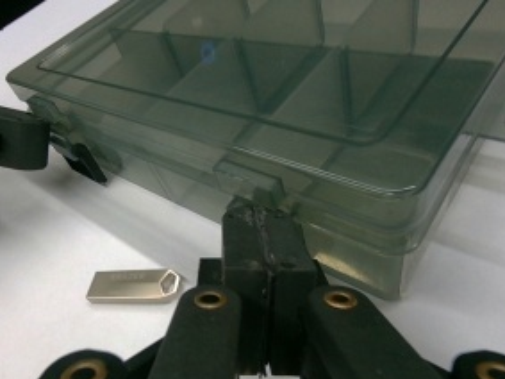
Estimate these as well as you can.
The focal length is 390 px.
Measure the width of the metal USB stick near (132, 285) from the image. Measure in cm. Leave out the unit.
1.3

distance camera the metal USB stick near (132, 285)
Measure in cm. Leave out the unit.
14.5

